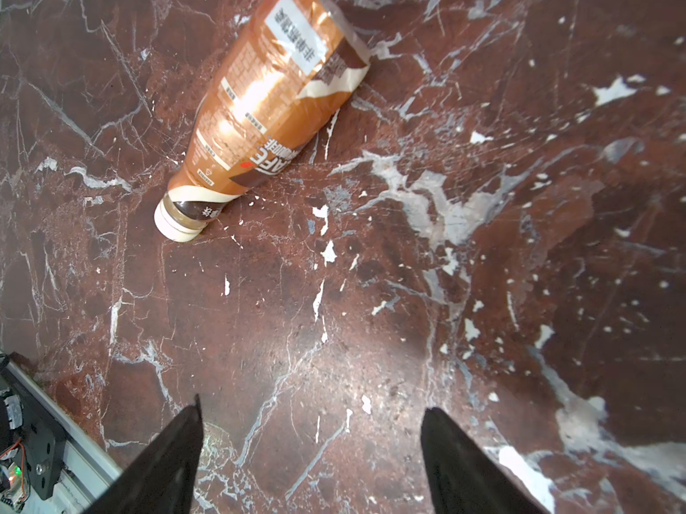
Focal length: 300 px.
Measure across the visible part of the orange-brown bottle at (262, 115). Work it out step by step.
Physical size ~ 16.3 cm
Edge pixels: (181, 242), (335, 4)
Size in pixels = sqrt((335 - 181)**2 + (242 - 4)**2) = 283 px
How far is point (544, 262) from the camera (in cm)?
13.3
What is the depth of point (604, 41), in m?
0.126
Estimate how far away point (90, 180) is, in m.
0.308
